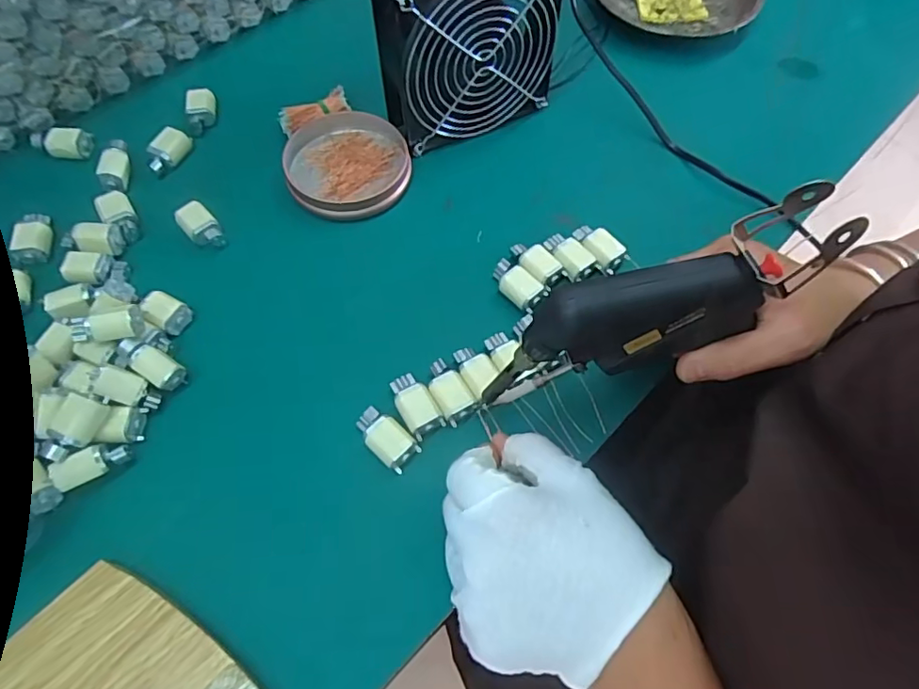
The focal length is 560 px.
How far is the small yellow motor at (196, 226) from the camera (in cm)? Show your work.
Opposite edges: (185, 204), (220, 246)
Real size: about 3.8 cm
Size in the image = sqrt((220 - 185)^2 + (246 - 204)^2) = 55 px
Depth = focal length * real size / size in the image = 560 * 3.8 / 55 = 38.7 cm
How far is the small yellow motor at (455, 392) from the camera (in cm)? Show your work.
Opposite edges: (432, 364), (468, 416)
Real size: about 3.7 cm
Size in the image = sqrt((468 - 432)^2 + (416 - 364)^2) = 63 px
Depth = focal length * real size / size in the image = 560 * 3.7 / 63 = 32.9 cm
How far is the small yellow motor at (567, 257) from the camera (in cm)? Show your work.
Opposite edges: (555, 234), (589, 276)
Real size: about 3.6 cm
Size in the image = sqrt((589 - 555)^2 + (276 - 234)^2) = 54 px
Depth = focal length * real size / size in the image = 560 * 3.6 / 54 = 37.3 cm
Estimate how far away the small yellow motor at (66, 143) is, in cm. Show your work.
Opposite edges: (30, 143), (94, 143)
Real size: about 4.7 cm
Size in the image = 94 - 30 = 64 px
Depth = focal length * real size / size in the image = 560 * 4.7 / 64 = 41.1 cm
